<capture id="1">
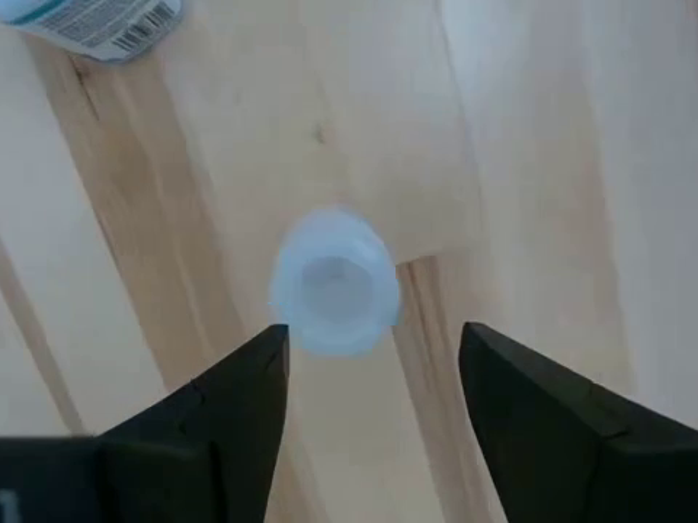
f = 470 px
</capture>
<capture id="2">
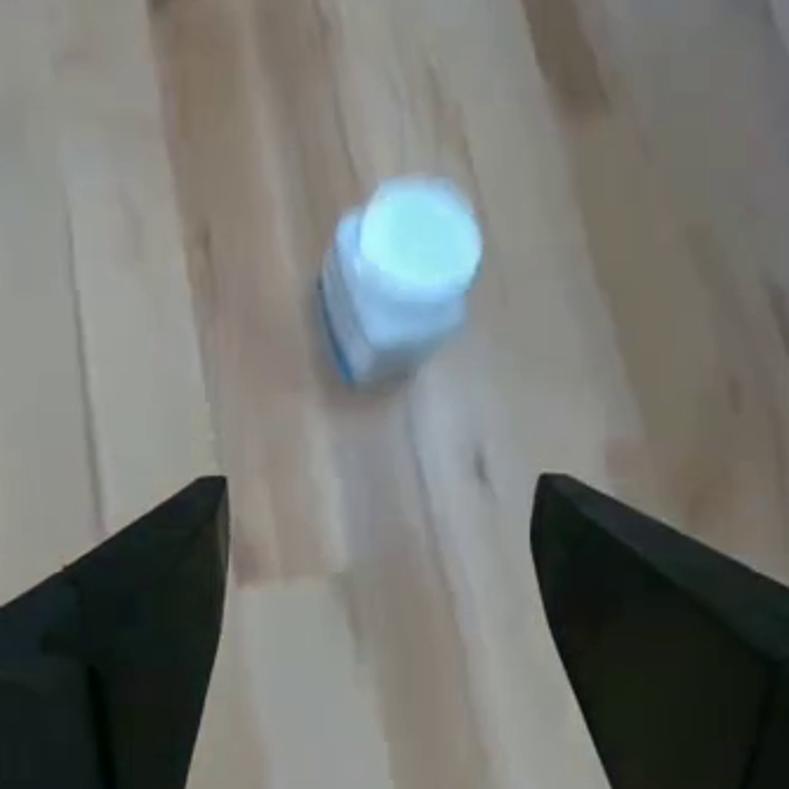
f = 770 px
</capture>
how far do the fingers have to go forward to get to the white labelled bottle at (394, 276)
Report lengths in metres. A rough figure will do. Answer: Ignoring sideways offset, the white labelled bottle at (394, 276) is ahead of the fingertips along the approach axis by 0.13 metres.
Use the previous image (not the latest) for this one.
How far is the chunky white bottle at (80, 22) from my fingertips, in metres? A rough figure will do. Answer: The chunky white bottle at (80, 22) is located 0.11 metres from the end effector's fingertips.
